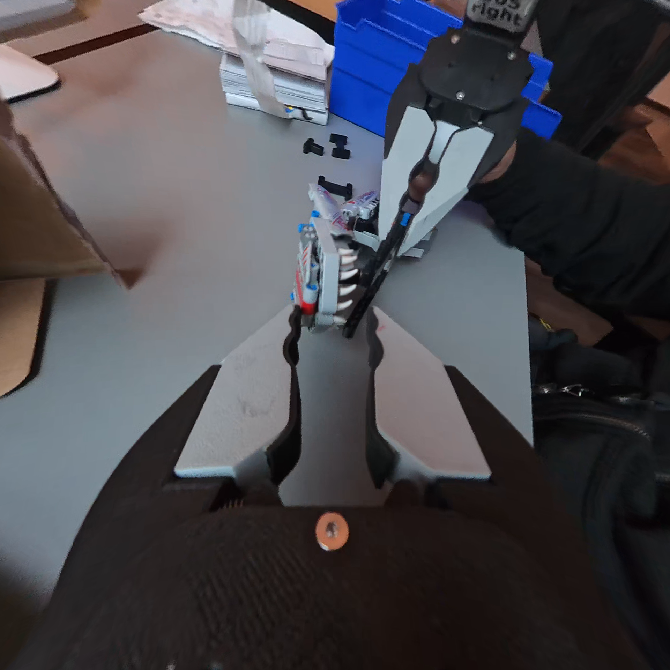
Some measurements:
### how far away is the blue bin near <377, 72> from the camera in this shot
34.4 cm

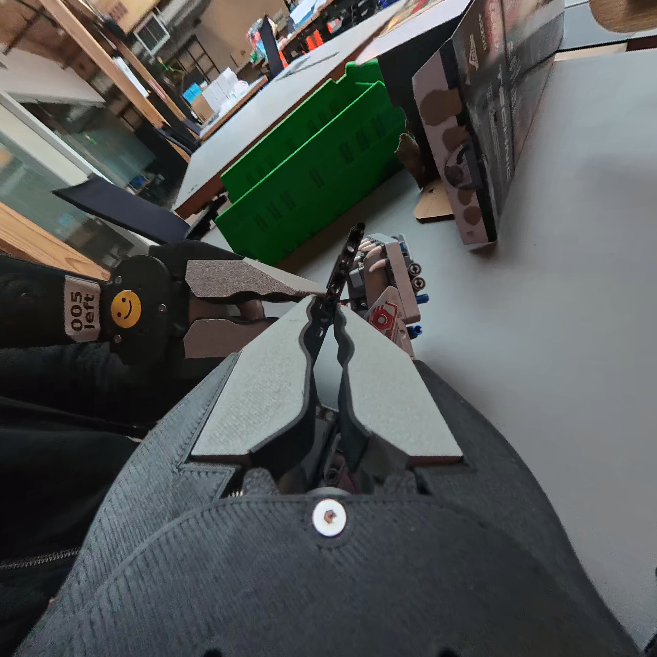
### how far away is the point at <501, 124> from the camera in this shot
21.2 cm

